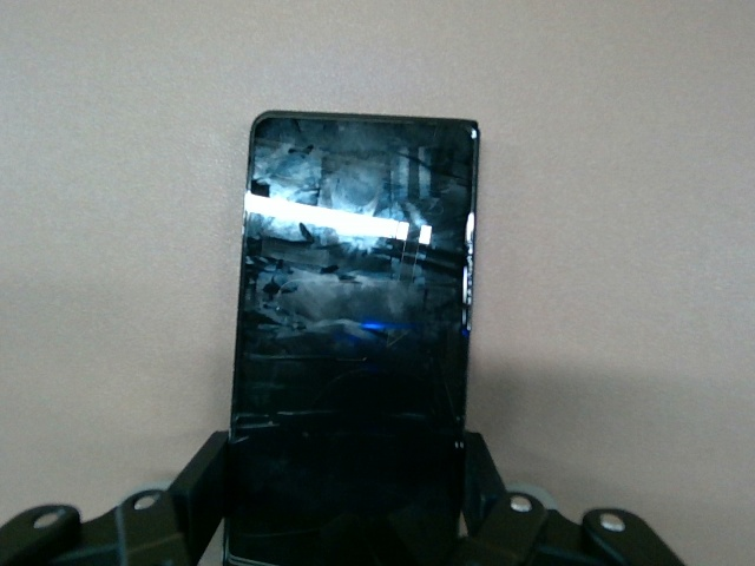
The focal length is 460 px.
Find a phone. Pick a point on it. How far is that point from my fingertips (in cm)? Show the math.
Where the fingertips would meet: pixel (350, 451), depth ~ 16.4 cm
Phone: pixel (347, 445), depth ~ 13.8 cm
Forward = object depth - fingertip depth = 13.8 - 16.4 = -2.6 cm
Right of the fingertips ~ 0.1 cm
Down from the fingertips ~ -1.1 cm
Straight-line distance = sqrt(forward**2 + right**2 + down**2) = sqrt((-2.6)**2 + 0.1**2 + (-1.1)**2) = 2.8 cm
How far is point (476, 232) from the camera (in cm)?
13.9
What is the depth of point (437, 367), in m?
0.14
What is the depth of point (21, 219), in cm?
15.3
